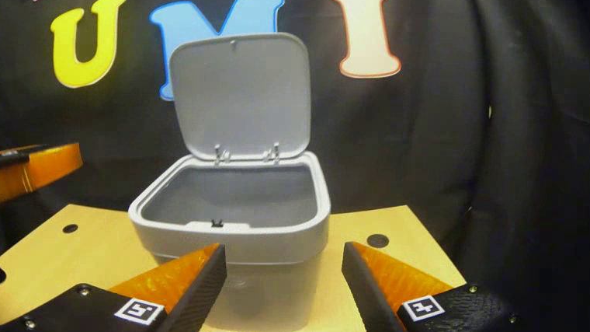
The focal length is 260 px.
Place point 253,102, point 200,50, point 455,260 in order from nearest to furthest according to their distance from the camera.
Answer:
1. point 200,50
2. point 253,102
3. point 455,260

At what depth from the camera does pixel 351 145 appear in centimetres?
63.9

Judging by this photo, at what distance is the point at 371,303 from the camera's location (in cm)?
9.3

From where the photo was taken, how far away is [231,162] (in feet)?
1.287

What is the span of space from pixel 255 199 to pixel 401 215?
0.456 meters

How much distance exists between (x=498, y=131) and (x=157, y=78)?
0.966 metres

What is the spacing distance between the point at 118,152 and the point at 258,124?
0.498 metres

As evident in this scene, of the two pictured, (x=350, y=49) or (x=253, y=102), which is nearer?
(x=253, y=102)

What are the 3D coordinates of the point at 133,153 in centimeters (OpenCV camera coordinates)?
(-44.9, -2.9, 58.9)

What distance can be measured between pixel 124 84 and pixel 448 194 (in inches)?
41.04

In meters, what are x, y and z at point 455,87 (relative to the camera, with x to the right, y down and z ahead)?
(0.472, -0.244, 0.579)

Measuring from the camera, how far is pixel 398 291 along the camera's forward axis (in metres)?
0.090

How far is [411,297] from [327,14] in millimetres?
637

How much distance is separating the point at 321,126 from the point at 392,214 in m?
0.353

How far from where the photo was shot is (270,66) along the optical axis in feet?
1.018

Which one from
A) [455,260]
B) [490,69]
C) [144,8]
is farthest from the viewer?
[455,260]

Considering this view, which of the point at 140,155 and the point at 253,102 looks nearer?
the point at 253,102

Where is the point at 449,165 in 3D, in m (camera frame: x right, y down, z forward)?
(0.481, 0.009, 0.670)

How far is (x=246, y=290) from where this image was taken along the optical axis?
0.244m

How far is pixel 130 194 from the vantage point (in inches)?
24.89

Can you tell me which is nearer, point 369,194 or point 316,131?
point 316,131

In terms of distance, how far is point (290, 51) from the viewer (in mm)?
299

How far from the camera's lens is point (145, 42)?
47.7 cm
